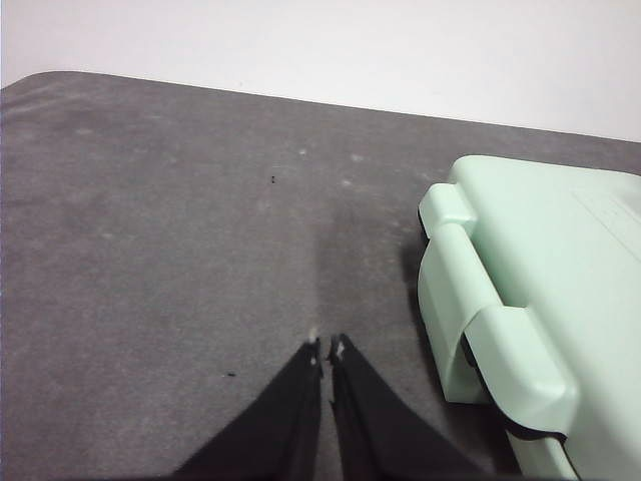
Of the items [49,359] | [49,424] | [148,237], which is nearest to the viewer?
[49,424]

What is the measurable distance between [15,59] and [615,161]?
85.5cm

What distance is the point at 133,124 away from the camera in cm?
52.8

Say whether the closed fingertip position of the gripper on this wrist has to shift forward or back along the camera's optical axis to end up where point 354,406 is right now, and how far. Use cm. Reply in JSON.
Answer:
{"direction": "back", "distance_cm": 3.8}

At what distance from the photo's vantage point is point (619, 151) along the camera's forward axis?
0.680 m

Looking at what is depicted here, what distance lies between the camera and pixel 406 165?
0.532 metres

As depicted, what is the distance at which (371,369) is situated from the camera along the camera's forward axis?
0.098m

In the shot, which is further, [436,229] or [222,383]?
[436,229]

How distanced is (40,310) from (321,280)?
179 mm

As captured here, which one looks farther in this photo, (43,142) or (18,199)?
(43,142)

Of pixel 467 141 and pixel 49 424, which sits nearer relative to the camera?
pixel 49 424

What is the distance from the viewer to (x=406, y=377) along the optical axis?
269 mm

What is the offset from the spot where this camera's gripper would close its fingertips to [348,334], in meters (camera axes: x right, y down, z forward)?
(0.012, 0.030, 0.170)

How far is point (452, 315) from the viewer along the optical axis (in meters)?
0.237

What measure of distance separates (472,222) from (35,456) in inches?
10.03

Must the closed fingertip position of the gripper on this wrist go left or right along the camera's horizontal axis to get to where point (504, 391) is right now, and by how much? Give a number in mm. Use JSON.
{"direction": "right", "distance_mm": 70}

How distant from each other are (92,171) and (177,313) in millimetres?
214

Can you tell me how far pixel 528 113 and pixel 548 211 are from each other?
1.674 feet

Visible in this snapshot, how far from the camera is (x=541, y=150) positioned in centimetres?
63.9

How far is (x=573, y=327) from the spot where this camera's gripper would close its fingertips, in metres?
0.120

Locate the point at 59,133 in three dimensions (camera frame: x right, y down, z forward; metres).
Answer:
(-0.283, -0.113, 0.482)

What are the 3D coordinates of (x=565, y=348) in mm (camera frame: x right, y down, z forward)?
(95, 43, 183)

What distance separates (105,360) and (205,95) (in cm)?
48.9

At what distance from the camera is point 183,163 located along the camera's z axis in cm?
46.3

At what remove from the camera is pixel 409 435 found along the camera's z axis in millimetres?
75

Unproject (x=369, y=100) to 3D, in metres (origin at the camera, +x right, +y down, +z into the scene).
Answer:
(0.062, -0.214, 0.695)

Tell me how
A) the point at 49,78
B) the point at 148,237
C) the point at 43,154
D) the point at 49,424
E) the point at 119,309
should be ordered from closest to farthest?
the point at 49,424 < the point at 119,309 < the point at 148,237 < the point at 43,154 < the point at 49,78
